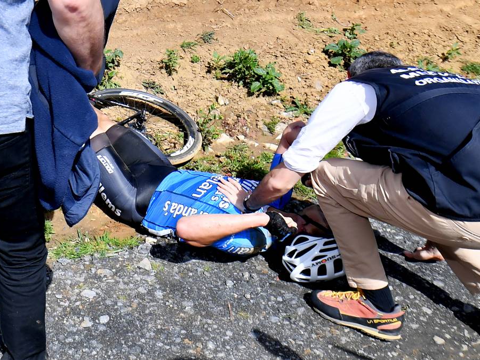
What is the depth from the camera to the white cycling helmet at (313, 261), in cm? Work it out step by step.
Edge pixels: (281, 259), (341, 259)
Real span parallel to the image plane ≈ 36.3 cm
Span in pixels = 341 - 281 = 60 px
Focal length ≈ 570 px
Depth = focal length × real span / span in pixels = 570 × 36.3 / 60 = 344.9 cm
